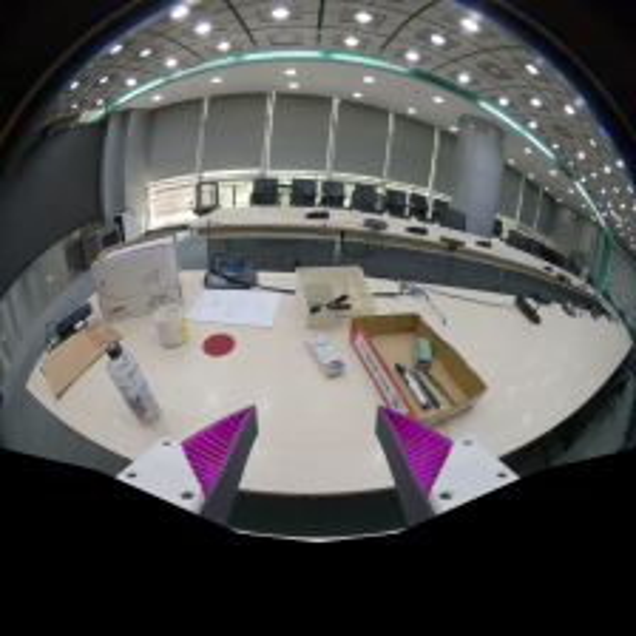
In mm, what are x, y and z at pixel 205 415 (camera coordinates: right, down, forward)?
(-231, 202, 438)

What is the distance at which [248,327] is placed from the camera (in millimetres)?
699

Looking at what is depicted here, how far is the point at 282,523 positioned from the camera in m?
0.811

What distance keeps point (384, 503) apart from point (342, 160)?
5.615 m

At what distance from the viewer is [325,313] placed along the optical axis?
70.4cm

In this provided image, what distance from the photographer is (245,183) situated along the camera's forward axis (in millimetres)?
4442

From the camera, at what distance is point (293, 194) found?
451.3 centimetres

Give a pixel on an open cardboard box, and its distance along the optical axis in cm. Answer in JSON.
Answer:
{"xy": [418, 367], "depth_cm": 60.2}

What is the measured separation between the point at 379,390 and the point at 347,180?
534.6 centimetres

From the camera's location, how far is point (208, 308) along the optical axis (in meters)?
0.761

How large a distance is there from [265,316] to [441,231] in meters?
2.431

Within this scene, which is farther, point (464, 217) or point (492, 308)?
point (464, 217)

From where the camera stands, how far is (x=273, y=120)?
149.64 inches

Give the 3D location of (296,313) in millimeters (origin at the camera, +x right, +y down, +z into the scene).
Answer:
(-72, -9, 780)

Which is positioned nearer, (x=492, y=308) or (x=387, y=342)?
(x=387, y=342)

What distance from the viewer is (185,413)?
0.434 metres

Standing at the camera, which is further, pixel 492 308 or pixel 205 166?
pixel 205 166

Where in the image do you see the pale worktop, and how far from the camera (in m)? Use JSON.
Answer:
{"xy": [285, 407], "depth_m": 0.485}

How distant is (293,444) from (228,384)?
0.672 feet

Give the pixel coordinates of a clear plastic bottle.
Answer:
(132, 379)
